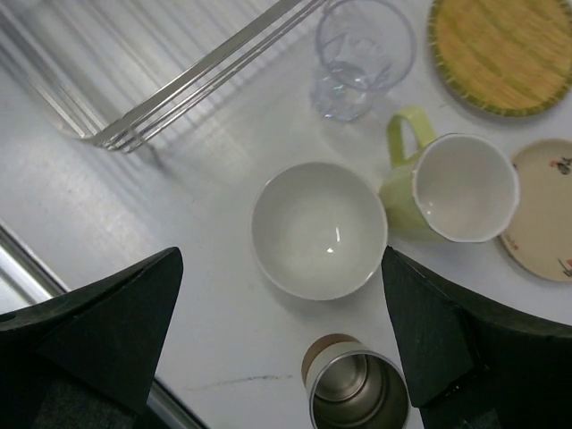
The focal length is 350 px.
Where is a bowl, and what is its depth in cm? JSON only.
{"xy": [318, 218], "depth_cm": 35.5}
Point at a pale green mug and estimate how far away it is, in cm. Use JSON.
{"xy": [456, 191], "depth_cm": 30.8}
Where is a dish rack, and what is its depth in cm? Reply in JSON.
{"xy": [118, 69], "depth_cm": 35.0}
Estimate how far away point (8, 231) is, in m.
0.32
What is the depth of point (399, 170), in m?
0.29
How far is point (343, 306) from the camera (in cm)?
34.9
